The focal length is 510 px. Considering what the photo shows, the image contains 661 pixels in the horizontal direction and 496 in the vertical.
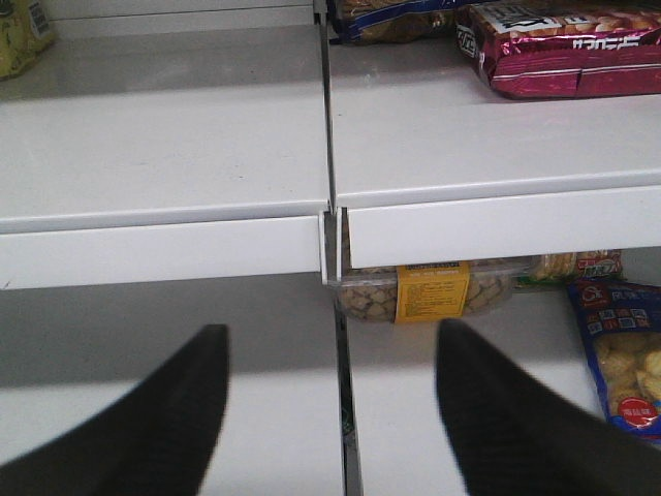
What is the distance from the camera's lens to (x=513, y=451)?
0.10 metres

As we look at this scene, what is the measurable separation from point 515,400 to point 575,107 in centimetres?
24.7

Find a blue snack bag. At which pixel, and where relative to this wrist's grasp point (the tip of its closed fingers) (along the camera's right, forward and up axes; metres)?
(626,351), offset (0.286, 0.370, -0.084)

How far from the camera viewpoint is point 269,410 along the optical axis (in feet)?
1.65

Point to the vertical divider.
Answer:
(337, 269)

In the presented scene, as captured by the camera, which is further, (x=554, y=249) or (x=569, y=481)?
(x=554, y=249)

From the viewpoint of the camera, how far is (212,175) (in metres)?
0.27

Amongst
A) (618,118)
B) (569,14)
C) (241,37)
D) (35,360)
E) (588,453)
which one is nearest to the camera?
(588,453)

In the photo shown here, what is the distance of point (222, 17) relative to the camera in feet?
1.69

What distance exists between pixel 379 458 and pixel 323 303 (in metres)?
0.21

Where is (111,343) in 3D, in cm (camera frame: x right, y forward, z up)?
(-25.7, 59.5, -12.9)

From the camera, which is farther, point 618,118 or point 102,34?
point 102,34

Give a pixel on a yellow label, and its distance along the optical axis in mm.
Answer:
[430, 291], 524 mm

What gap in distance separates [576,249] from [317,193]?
125mm

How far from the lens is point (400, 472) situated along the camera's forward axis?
441 millimetres

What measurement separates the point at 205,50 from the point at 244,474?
1.261 feet

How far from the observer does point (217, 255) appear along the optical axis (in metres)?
0.25

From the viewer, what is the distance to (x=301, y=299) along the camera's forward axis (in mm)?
625

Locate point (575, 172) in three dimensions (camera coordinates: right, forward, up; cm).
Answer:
(11.3, 23.4, 2.8)

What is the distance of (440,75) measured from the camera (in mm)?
361
